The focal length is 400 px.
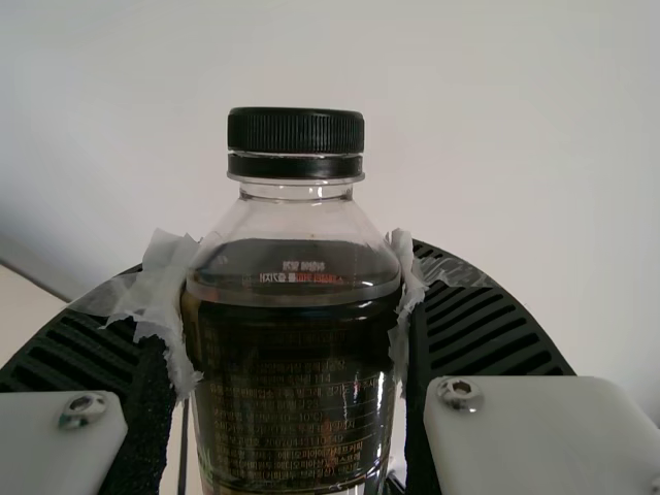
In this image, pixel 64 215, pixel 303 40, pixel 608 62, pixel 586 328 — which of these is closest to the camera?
pixel 303 40

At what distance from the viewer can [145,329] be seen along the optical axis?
0.089 meters

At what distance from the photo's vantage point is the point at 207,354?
95 mm

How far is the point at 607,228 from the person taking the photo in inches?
22.49

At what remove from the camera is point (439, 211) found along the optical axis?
0.526m

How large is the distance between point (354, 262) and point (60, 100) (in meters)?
0.384

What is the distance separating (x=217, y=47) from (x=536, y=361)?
0.354 m

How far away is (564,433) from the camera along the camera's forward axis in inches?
2.39

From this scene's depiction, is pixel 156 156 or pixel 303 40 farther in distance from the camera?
pixel 156 156

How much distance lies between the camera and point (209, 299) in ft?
0.306

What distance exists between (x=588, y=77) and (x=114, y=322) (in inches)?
18.95

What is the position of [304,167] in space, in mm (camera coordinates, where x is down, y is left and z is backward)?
(-18, 6, -99)

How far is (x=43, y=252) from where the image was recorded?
1.618 ft

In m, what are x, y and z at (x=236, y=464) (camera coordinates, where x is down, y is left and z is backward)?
(0.056, 0.023, -0.100)

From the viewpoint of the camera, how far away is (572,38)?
37.8 cm

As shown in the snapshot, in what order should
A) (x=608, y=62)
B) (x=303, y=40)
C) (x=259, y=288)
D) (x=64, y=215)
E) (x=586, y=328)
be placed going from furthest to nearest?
1. (x=586, y=328)
2. (x=64, y=215)
3. (x=608, y=62)
4. (x=303, y=40)
5. (x=259, y=288)

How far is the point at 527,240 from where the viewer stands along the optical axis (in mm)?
578

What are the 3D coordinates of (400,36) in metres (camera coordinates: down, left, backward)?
(-0.184, -0.063, -0.360)

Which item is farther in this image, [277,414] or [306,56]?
[306,56]

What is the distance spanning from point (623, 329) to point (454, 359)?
95.9 centimetres

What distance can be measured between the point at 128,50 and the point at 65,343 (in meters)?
0.330

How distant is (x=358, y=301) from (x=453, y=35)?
0.355 metres
